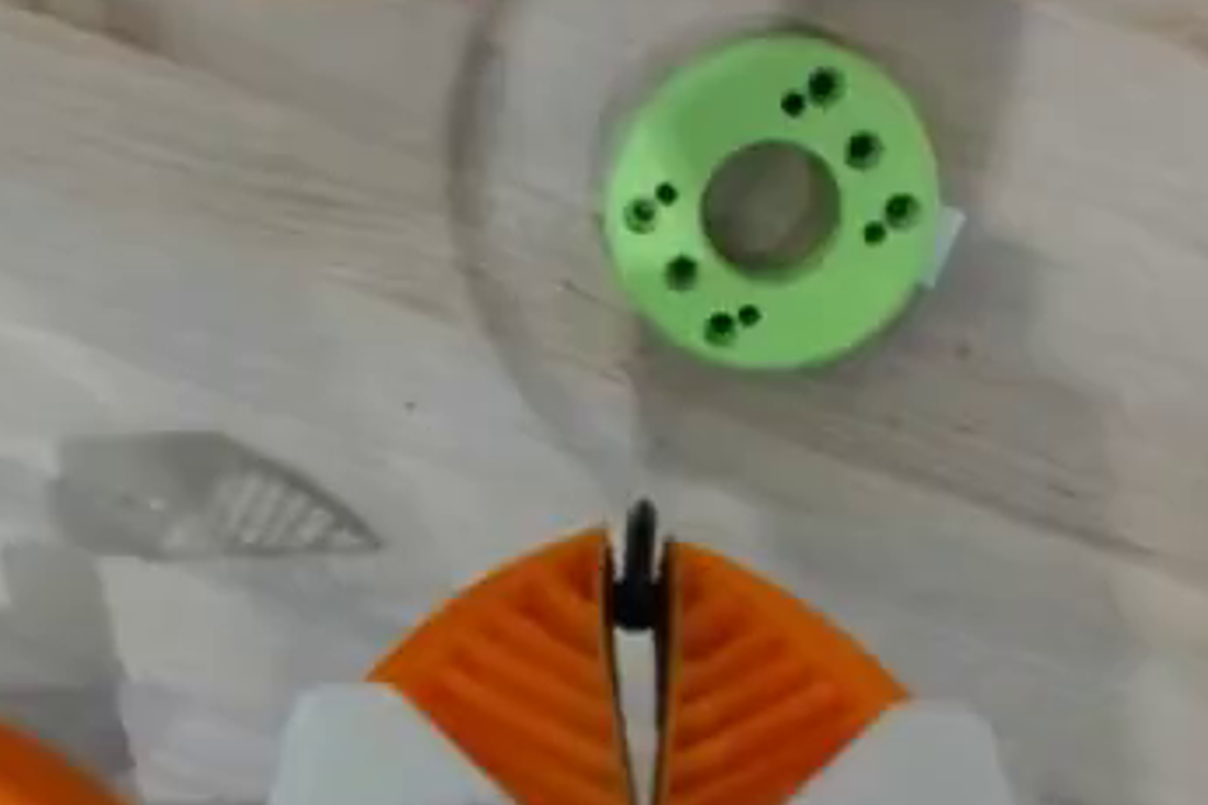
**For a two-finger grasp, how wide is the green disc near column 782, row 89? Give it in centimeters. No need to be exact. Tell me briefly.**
Edge to edge, the green disc near column 782, row 89 spans 9 cm.

